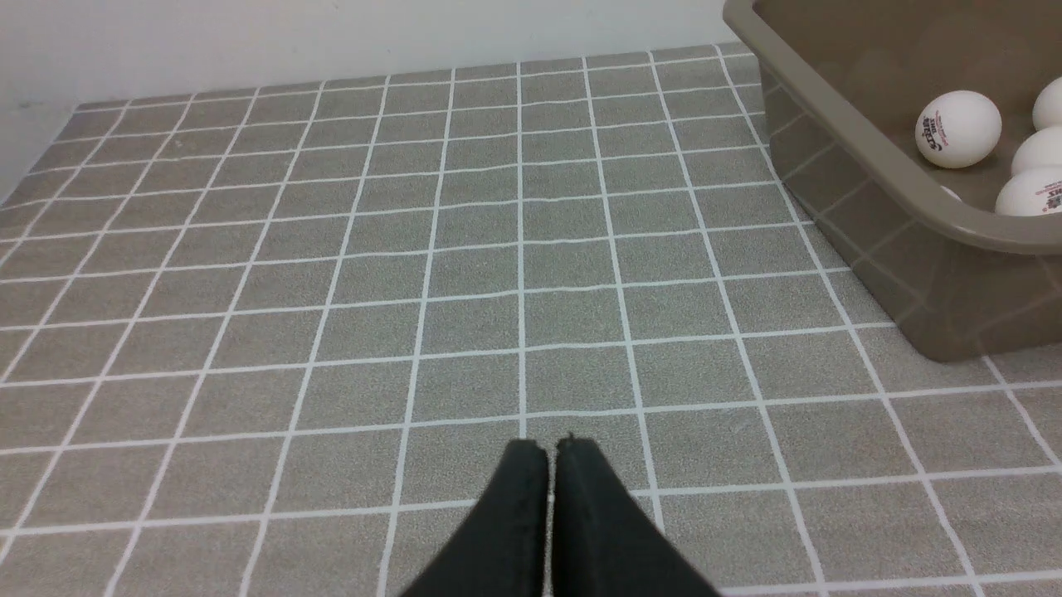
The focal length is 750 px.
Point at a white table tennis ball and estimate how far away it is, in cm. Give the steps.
Location: (960, 121)
Endpoints: (958, 91), (958, 167)
Span in pixels = 167 - 91 = 76 px
True span: about 3.8 cm
Depth = focal length * true span / span in pixels = 750 * 3.8 / 76 = 37.5 cm
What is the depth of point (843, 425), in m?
0.28
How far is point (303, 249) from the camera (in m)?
0.40
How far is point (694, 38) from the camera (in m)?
0.55
